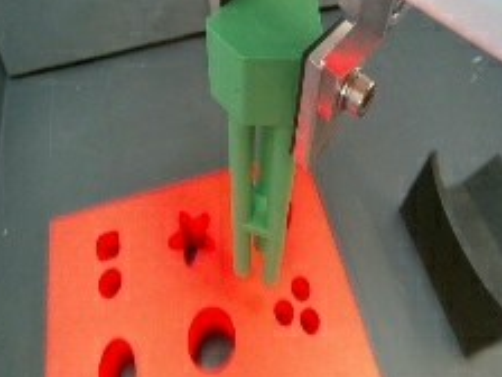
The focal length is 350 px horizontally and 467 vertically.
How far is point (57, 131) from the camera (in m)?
0.40
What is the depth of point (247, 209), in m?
0.18
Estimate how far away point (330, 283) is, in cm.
27.6
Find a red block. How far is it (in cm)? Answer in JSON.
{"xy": [142, 283], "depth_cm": 27.3}
